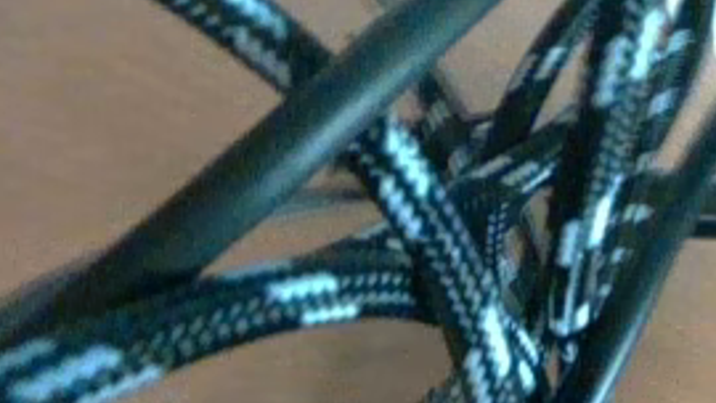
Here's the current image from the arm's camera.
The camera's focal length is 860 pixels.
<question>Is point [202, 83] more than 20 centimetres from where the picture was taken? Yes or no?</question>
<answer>Yes</answer>
